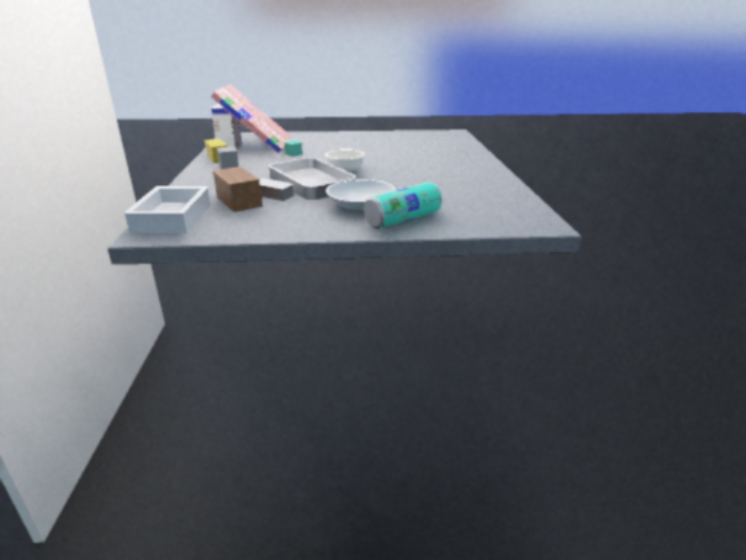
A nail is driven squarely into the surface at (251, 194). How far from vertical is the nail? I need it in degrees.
90 degrees
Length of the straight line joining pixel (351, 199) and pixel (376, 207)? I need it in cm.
16 cm
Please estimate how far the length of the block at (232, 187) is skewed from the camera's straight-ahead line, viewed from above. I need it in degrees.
33 degrees
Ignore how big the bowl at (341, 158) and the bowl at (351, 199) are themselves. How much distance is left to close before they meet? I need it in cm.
12 cm
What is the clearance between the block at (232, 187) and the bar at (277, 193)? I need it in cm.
1 cm
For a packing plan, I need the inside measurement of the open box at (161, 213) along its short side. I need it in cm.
8 cm
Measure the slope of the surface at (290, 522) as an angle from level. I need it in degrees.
0 degrees
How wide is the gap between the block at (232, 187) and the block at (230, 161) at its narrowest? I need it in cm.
16 cm
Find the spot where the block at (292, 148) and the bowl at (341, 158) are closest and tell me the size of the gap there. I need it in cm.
14 cm
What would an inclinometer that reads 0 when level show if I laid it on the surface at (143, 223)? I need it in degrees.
90 degrees
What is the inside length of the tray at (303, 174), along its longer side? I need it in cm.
18 cm
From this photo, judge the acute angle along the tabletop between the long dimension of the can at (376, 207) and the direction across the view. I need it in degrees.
37 degrees
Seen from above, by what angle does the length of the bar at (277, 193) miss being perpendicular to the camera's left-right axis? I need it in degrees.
61 degrees
